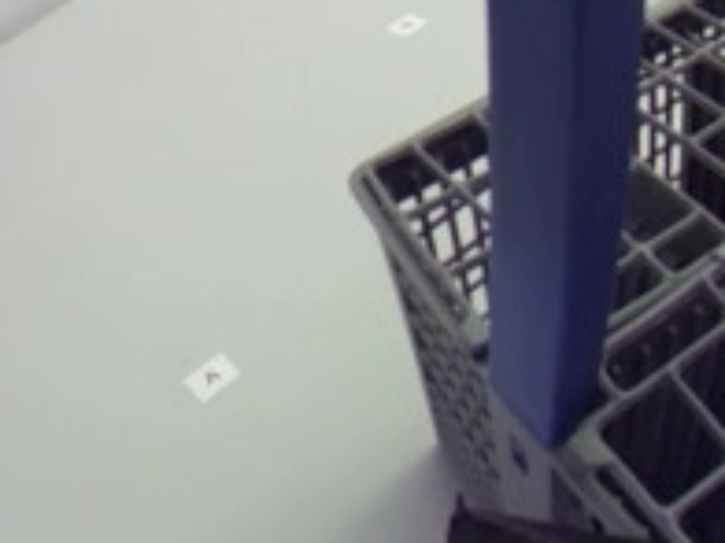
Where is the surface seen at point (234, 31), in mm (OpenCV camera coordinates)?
(-73, -143, 480)

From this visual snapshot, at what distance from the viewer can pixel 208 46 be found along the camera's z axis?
0.475 m

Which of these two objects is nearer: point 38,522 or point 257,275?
point 38,522

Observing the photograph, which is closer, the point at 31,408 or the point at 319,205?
the point at 31,408

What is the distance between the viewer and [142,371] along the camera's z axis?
321 mm

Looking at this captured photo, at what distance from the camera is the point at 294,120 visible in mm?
409

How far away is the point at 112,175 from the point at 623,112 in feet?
1.148

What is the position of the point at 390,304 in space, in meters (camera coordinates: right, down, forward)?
(0.011, 0.012, 0.318)

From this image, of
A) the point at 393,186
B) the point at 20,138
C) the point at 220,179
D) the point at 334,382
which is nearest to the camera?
the point at 393,186

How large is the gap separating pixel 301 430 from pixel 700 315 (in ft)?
0.594

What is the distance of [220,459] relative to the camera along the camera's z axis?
0.287 metres

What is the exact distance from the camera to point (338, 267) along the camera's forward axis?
0.337m

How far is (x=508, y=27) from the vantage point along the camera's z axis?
0.098 meters

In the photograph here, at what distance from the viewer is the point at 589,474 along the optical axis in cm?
11.7

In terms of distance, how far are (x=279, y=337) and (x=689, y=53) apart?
19.1cm

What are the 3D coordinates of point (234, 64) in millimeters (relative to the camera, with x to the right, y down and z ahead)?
(-69, -116, 456)

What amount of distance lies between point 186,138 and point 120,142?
0.137ft

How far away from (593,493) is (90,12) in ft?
1.741

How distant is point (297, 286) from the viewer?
1.096ft

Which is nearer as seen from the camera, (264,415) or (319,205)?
(264,415)

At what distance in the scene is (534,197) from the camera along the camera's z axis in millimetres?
111

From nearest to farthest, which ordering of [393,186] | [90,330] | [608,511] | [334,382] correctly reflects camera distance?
[608,511], [393,186], [334,382], [90,330]

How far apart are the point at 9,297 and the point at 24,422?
0.078 meters
